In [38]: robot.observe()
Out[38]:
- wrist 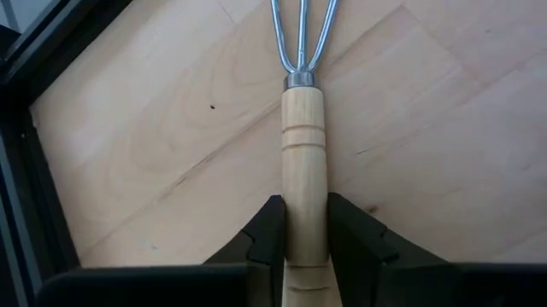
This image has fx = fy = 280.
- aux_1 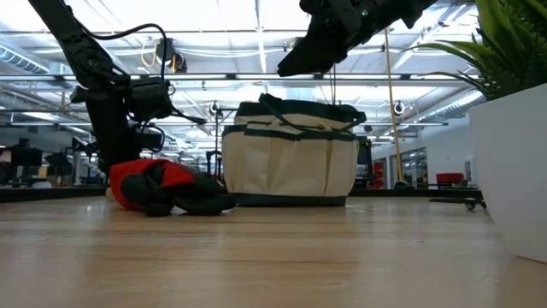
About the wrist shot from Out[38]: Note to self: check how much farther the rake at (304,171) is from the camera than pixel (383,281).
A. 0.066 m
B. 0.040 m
B.
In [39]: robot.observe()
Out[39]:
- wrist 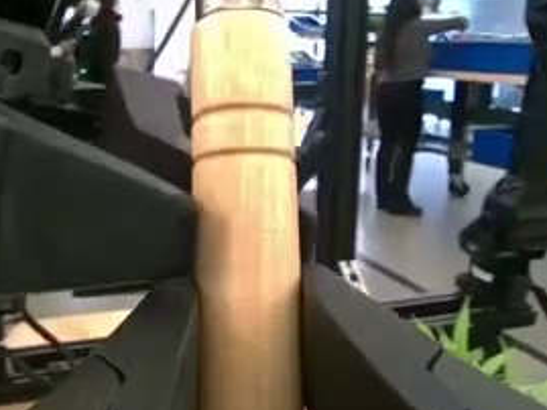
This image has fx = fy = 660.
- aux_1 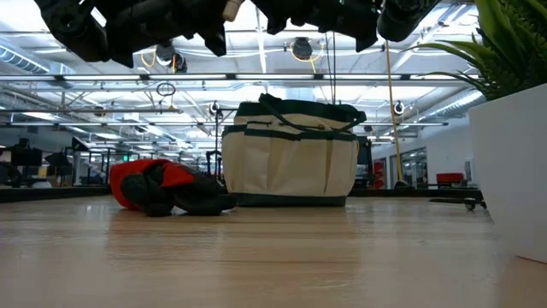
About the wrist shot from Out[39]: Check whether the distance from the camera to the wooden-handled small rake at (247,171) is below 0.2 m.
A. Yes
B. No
A.
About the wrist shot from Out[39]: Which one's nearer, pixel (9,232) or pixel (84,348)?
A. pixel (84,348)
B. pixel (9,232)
B.
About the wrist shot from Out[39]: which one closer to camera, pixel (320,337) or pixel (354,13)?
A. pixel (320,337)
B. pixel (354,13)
A.
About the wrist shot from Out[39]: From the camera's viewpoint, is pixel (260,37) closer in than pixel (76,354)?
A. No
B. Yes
B.
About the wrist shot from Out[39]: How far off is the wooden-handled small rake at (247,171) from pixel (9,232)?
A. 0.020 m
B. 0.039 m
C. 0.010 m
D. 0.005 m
B.
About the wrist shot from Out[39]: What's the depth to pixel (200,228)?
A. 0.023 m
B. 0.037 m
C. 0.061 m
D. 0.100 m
D.
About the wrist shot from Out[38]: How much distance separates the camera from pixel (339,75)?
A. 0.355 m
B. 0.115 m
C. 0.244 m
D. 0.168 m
B.
